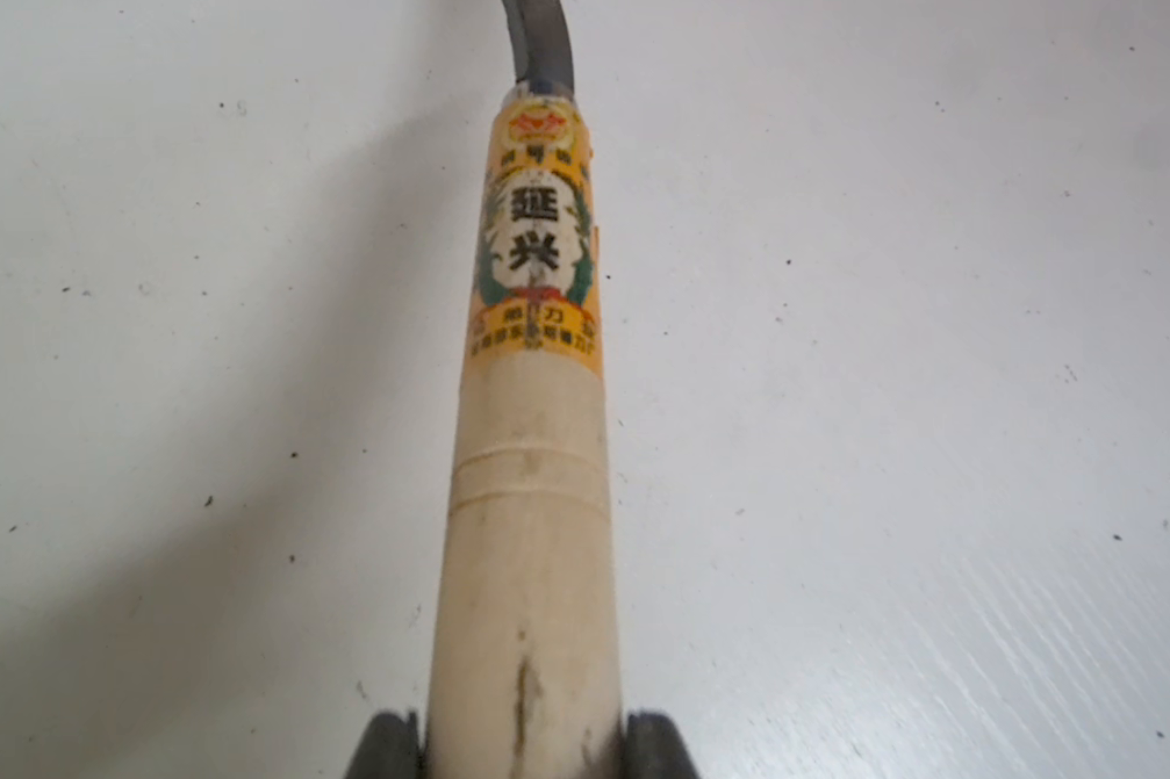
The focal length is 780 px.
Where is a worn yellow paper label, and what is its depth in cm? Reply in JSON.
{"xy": [537, 300], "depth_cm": 10.8}
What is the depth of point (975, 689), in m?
0.188
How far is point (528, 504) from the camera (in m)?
0.088
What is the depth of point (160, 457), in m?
0.170
